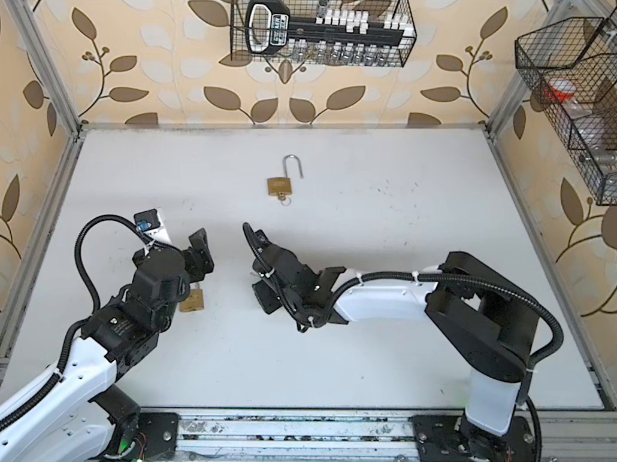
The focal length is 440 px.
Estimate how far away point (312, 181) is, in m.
1.11
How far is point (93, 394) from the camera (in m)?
0.54
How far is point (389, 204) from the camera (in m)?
1.06
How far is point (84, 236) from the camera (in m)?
0.70
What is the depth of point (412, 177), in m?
1.11
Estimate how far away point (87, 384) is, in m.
0.51
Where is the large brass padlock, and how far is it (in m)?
(277, 184), 1.084 m
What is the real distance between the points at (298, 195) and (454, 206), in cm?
38.1
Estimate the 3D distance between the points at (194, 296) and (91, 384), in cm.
38.2
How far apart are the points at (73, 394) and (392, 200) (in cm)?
81.0
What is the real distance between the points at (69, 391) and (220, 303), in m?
0.43
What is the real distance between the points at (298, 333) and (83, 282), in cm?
36.7
